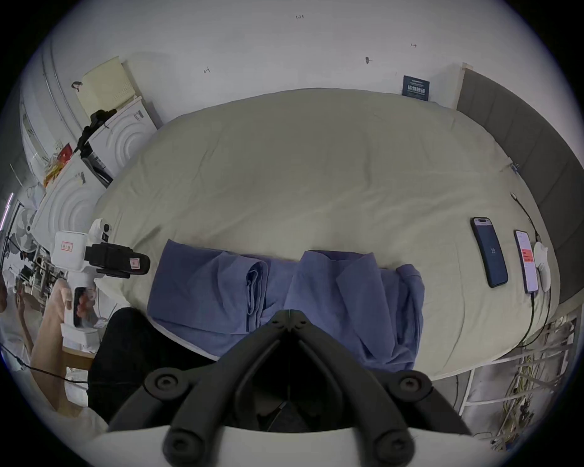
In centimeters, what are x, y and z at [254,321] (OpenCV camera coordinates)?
(-4.9, 11.5, 20.9)

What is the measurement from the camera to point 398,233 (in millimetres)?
260

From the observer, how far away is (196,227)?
33.0 cm

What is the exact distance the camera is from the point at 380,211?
0.286 metres

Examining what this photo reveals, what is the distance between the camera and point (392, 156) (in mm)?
353

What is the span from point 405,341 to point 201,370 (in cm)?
20.0

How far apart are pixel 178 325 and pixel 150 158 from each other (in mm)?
810

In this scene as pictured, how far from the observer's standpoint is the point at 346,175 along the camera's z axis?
33.8 centimetres

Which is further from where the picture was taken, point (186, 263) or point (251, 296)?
point (186, 263)

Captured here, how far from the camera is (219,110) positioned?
0.788 m

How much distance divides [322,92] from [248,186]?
0.759 meters

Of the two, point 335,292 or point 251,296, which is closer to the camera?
point 335,292

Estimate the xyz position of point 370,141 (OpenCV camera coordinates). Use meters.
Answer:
(0.203, -0.238, 0.391)

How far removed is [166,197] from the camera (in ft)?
1.335

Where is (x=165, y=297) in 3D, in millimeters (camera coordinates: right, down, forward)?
(-216, 110, 239)

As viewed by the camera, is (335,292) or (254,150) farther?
(254,150)

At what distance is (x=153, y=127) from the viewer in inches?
37.98

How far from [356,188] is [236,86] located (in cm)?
111.3

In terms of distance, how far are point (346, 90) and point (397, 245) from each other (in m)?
0.933

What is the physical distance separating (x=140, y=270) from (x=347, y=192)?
39.3 centimetres

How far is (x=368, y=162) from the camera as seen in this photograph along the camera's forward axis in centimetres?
35.0

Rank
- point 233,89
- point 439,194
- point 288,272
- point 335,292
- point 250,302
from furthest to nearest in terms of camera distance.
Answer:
point 233,89
point 439,194
point 288,272
point 250,302
point 335,292

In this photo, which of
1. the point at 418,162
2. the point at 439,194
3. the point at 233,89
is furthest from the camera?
the point at 233,89
